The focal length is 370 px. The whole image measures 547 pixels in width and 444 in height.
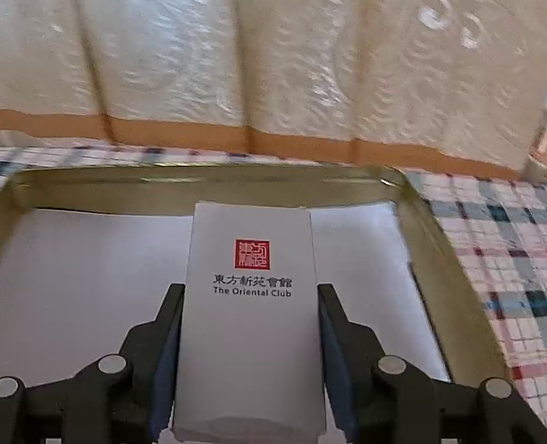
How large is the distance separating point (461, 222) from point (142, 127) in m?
0.312

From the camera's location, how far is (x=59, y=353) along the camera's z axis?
0.168m

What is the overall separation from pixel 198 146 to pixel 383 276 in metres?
0.215

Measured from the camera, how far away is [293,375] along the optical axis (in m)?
0.095

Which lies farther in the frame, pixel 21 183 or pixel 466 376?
pixel 21 183

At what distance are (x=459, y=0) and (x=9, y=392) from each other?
338 mm

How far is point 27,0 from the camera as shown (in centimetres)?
23.9

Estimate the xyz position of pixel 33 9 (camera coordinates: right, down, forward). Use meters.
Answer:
(-0.221, -0.196, 0.247)

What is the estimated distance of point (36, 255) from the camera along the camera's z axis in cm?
21.6

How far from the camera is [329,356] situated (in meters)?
0.094

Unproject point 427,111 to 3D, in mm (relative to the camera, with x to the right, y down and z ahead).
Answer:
(139, -96, 300)

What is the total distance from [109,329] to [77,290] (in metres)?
0.038

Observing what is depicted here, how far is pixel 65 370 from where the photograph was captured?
6.36 inches

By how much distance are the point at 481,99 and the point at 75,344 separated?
36.6 cm

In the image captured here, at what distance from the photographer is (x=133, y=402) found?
0.230 ft

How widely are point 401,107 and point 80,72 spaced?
0.304 meters

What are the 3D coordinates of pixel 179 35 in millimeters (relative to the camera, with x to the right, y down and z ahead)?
(-77, -155, 270)

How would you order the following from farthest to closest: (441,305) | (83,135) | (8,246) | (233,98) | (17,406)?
1. (83,135)
2. (233,98)
3. (8,246)
4. (441,305)
5. (17,406)

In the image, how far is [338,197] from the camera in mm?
264

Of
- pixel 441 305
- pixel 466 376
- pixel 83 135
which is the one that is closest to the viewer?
pixel 466 376

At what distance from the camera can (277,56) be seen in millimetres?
287

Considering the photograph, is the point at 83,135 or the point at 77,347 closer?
the point at 77,347
